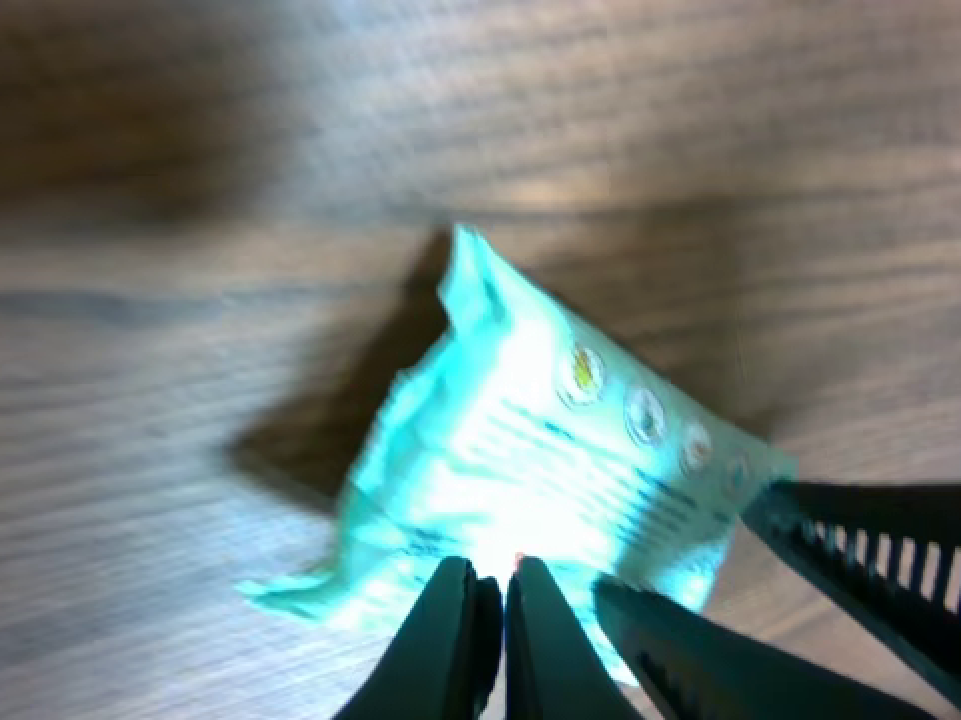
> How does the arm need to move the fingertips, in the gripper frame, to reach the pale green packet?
right 13 mm, up 2 mm and forward 32 mm
